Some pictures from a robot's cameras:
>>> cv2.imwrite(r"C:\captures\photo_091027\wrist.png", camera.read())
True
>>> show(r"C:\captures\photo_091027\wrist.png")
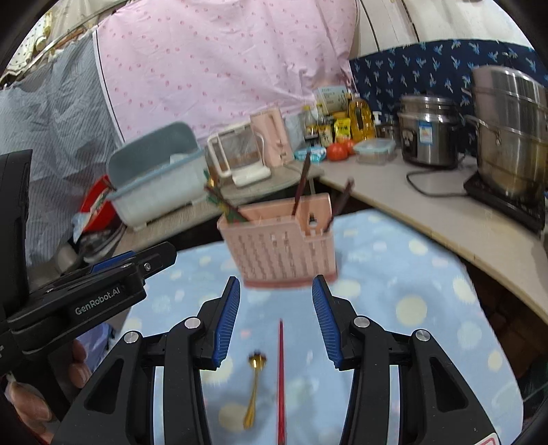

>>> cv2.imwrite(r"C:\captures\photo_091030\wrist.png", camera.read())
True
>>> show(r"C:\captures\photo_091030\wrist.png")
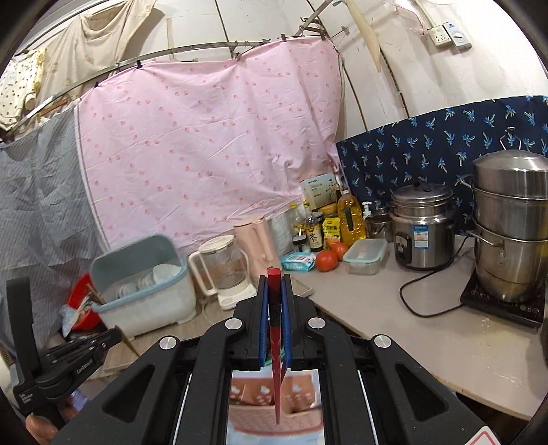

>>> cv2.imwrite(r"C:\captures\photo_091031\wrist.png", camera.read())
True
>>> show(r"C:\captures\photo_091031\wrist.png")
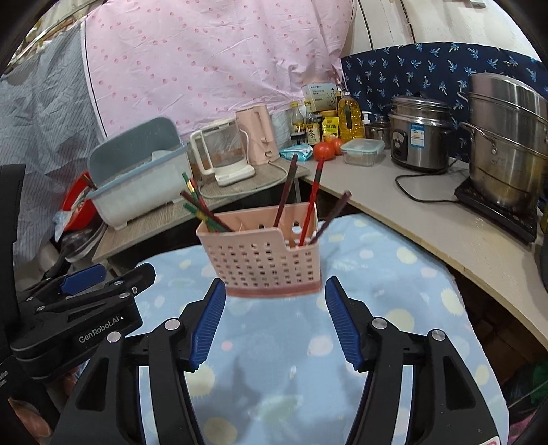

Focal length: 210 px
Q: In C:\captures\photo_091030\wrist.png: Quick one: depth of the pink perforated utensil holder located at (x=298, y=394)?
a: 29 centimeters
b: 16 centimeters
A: a: 29 centimeters
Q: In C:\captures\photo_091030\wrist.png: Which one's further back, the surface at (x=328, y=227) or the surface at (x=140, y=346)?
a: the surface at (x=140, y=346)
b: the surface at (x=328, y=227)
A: b: the surface at (x=328, y=227)
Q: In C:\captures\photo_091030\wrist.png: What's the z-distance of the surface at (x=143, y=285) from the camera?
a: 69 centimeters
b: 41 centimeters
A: a: 69 centimeters
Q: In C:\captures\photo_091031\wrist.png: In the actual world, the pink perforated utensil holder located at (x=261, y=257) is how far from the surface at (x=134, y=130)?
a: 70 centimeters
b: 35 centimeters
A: a: 70 centimeters
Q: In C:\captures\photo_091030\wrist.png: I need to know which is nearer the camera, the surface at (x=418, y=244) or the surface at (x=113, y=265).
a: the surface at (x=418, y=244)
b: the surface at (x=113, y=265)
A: a: the surface at (x=418, y=244)
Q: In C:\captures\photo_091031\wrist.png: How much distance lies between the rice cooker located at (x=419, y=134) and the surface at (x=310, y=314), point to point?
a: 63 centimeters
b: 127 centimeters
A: a: 63 centimeters
